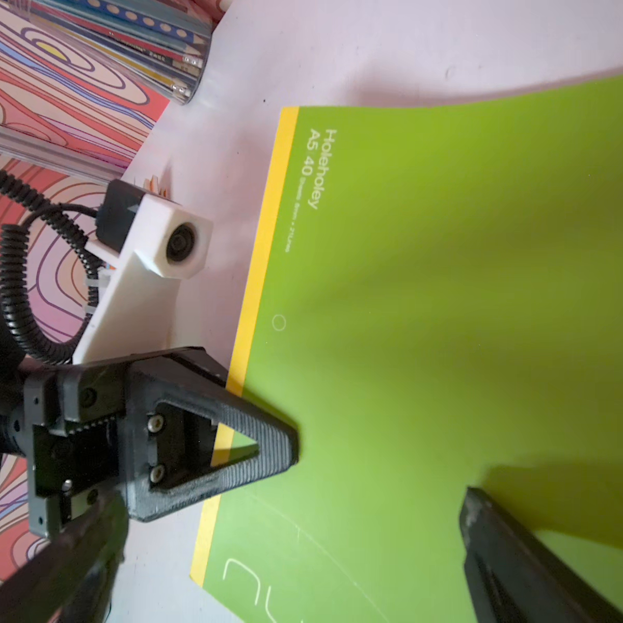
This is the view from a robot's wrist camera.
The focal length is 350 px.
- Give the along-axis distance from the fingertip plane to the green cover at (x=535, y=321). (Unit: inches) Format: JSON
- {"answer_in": 0.8}
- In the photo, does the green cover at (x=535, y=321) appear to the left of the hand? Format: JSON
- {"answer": false}
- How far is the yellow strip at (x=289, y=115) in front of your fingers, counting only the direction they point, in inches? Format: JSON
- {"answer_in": 4.7}
